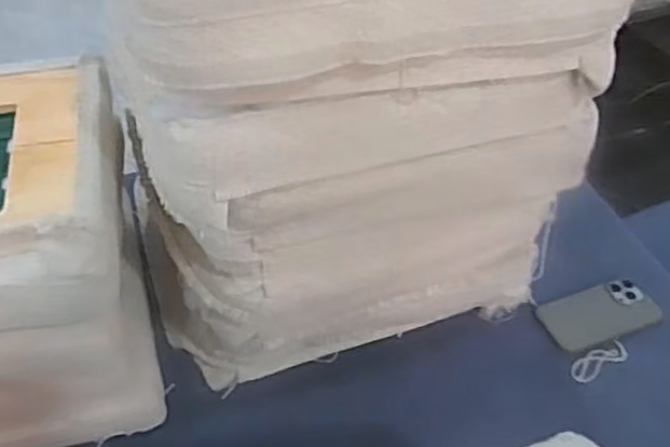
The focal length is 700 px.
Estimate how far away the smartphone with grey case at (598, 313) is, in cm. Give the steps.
Opposite edges: (548, 334), (653, 300)
Real span ≈ 15.5 cm
Span in the image = √((653 - 548)² + (334 - 300)²) = 110 px
Distance = focal length · real span / span in the image = 700 · 15.5 / 110 = 98.6 cm
